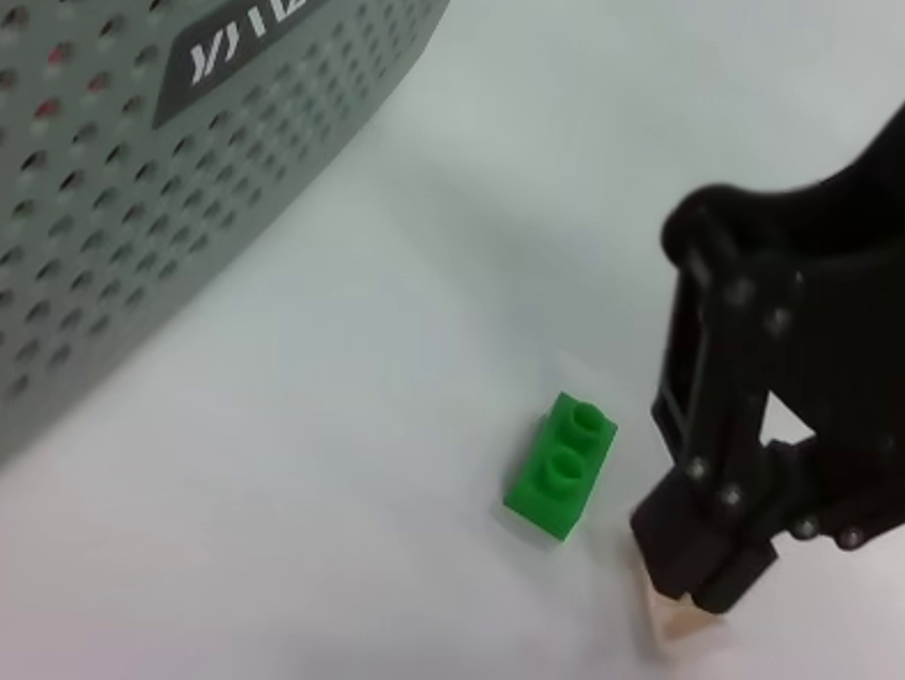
Q1. Let's figure out how wide the small green block is. Answer in meters.
A1. 0.016 m

Q2. Work out how far the small green block is from the camera's viewpoint. Answer in meters.
A2. 0.308 m

